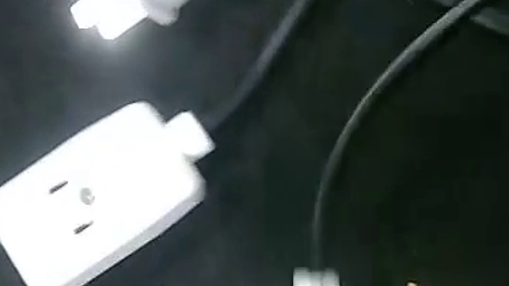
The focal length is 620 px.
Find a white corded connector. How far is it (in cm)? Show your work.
Pixel: (121, 179)
Opposite edges: (10, 256), (202, 128)
Size in pixels = √((202 − 10)² + (256 − 128)²) = 231 px
True size ≈ 5.6 cm
Depth = focal length × true size / size in pixels = 620 × 5.6 / 231 = 15.0 cm
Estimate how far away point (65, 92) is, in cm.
17.3
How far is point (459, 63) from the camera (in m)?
0.148
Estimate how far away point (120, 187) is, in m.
0.149
